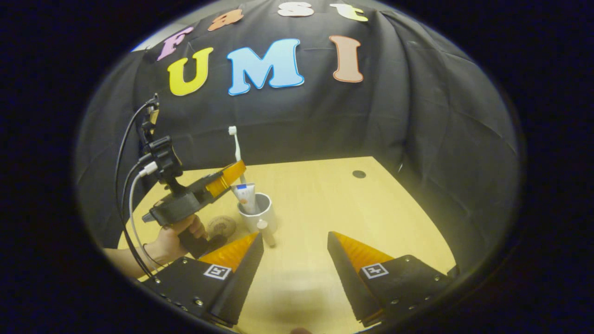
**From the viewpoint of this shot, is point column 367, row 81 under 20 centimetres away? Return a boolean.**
False

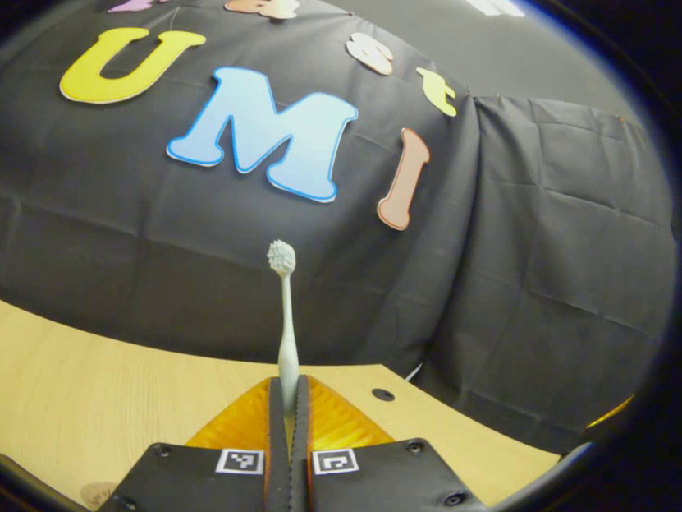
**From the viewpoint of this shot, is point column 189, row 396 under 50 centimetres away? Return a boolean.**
True

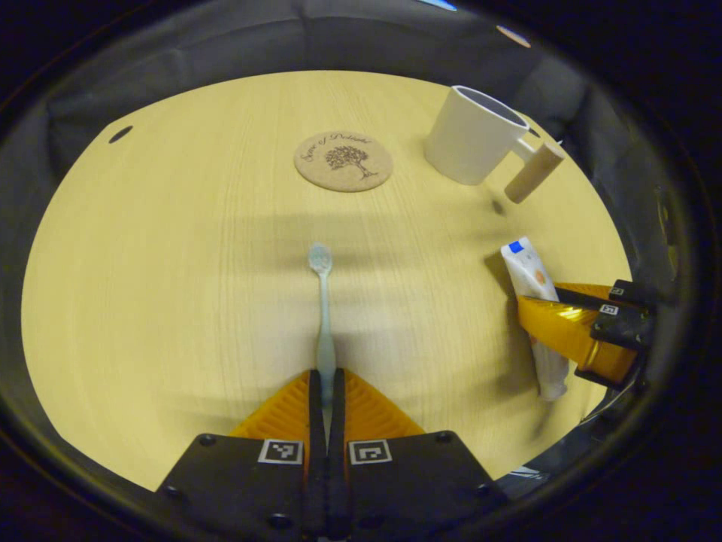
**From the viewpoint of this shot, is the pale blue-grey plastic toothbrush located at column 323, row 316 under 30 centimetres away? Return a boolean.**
True

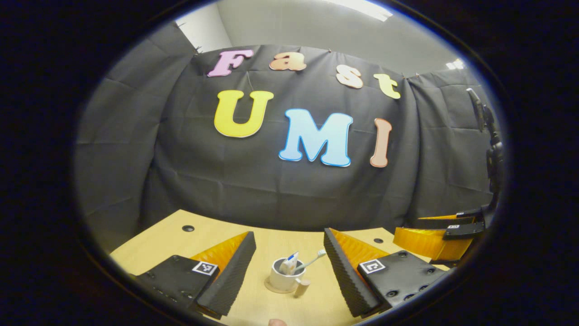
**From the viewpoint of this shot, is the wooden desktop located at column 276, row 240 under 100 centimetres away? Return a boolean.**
True

